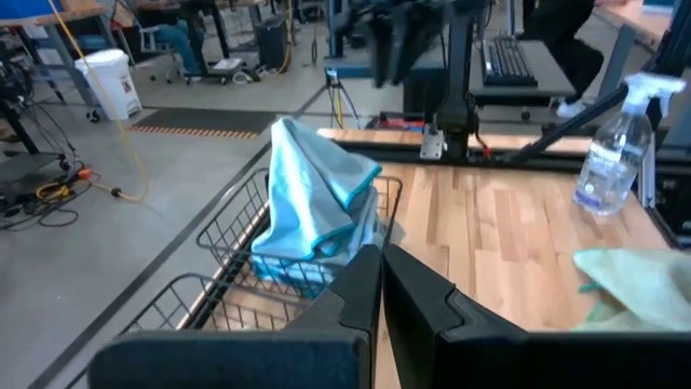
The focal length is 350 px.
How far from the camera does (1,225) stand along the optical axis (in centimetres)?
228.8

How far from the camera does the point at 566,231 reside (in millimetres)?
643

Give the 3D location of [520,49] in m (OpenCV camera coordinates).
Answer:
(0.651, -0.561, 1.309)

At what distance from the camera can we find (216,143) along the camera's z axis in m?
3.133

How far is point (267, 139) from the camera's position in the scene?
3.117 m

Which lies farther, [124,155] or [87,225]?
[124,155]

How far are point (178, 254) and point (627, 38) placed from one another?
2949mm

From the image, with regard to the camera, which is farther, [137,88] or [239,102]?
[137,88]

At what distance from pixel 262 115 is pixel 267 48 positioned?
5.592 feet

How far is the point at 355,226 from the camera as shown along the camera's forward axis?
1.711 feet

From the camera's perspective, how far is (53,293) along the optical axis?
70.07 inches

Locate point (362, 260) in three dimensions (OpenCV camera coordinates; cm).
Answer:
(0.4, 1.6, 9.1)

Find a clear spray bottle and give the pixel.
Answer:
(608, 151)

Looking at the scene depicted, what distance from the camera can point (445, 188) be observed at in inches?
30.96

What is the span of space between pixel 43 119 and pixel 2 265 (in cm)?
237.3

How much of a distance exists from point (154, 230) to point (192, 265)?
0.476 meters

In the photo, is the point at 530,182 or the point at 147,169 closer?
the point at 530,182

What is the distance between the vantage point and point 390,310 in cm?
8.9
